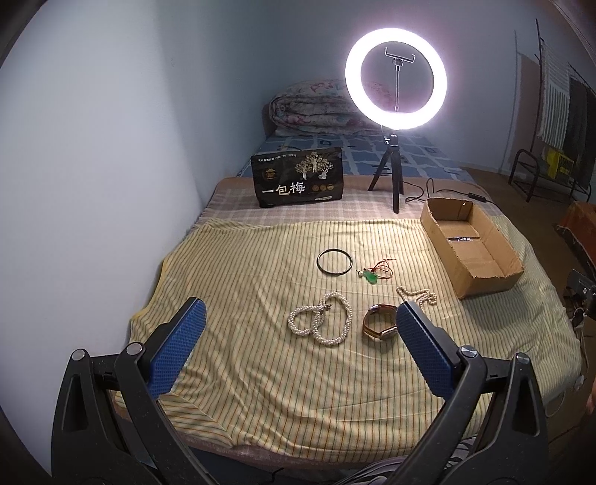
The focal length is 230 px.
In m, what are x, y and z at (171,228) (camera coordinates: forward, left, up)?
(0.490, 0.305, 0.016)

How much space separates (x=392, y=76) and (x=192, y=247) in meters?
1.756

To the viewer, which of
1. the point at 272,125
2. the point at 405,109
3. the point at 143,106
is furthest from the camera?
the point at 272,125

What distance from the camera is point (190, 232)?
53.4 cm

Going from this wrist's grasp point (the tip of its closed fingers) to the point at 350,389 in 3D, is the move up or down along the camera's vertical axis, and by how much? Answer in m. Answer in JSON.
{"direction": "down", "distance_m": 0.175}

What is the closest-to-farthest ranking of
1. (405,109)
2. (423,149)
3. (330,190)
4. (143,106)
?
1. (143,106)
2. (405,109)
3. (330,190)
4. (423,149)

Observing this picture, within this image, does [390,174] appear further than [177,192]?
Yes

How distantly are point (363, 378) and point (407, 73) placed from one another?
0.613 meters

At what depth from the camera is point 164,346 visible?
0.067m

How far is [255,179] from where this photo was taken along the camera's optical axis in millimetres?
574

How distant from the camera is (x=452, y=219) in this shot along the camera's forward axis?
51.3cm

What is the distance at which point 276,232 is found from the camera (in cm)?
52.6

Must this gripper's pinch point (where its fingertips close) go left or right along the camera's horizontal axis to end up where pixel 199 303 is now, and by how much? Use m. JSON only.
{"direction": "left", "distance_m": 0.047}

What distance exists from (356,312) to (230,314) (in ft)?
0.698

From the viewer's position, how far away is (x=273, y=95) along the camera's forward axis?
1.339 metres

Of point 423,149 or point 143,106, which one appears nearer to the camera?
point 143,106

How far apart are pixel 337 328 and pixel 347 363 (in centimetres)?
6.1

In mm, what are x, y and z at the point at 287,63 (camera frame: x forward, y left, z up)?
(1203, 71, 1134)

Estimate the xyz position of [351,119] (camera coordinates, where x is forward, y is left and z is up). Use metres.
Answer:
(1.163, -0.302, 0.657)

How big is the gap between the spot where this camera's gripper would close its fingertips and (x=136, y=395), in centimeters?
10.1

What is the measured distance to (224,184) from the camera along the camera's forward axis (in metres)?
0.732

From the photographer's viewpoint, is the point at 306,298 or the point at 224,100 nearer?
the point at 306,298

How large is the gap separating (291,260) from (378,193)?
14.30 inches

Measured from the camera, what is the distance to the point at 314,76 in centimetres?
124.8

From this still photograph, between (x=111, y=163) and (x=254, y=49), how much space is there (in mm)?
1096

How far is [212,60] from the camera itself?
0.575 metres

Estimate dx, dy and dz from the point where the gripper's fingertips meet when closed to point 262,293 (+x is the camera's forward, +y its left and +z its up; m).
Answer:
(0.267, 0.063, -0.067)
